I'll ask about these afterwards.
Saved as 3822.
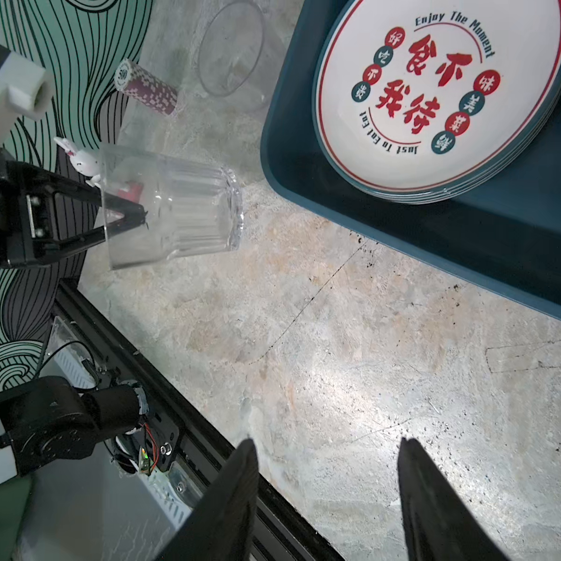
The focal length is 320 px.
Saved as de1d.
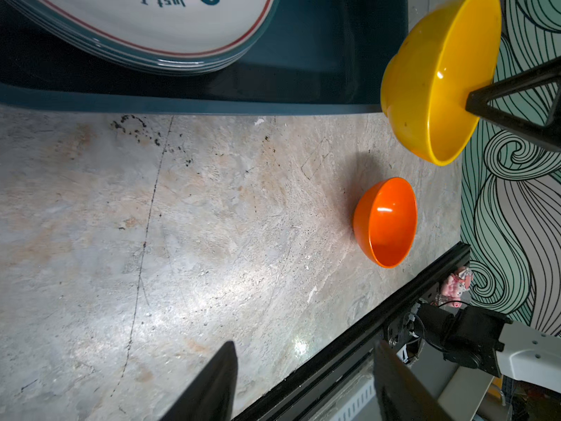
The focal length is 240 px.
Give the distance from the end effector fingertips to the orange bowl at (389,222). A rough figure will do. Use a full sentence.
From the end effector fingertips to the orange bowl at (389,222) it is 0.29 meters.
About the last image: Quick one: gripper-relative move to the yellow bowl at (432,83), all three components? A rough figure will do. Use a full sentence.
To bring the fingertips to the yellow bowl at (432,83), the gripper must move 0.08 meters to the right, 0.09 meters up and 0.11 meters forward.
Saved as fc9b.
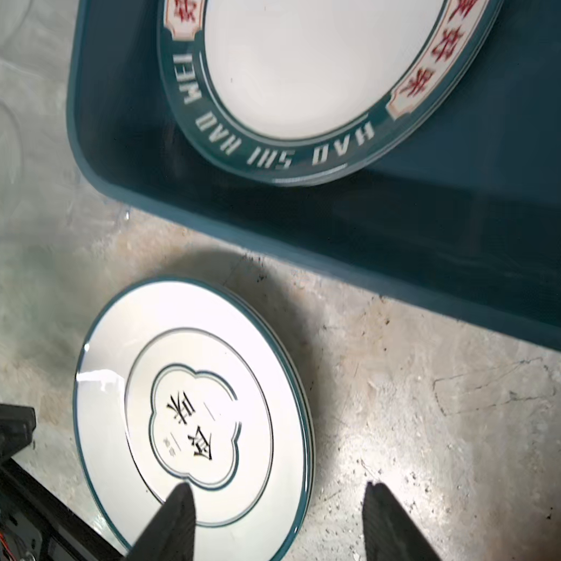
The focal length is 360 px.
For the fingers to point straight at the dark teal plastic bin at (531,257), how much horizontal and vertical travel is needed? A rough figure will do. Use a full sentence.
The horizontal and vertical correction to target the dark teal plastic bin at (531,257) is 0.13 meters to the right and 0.02 meters up.
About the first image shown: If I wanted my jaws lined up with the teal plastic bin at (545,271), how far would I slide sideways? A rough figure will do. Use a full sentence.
The side offset from the fingertips to the teal plastic bin at (545,271) works out to 0.17 meters to the right.
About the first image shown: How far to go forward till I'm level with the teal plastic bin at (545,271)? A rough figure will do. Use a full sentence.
The gripper's remaining advance to be level with the teal plastic bin at (545,271) is 0.15 meters.
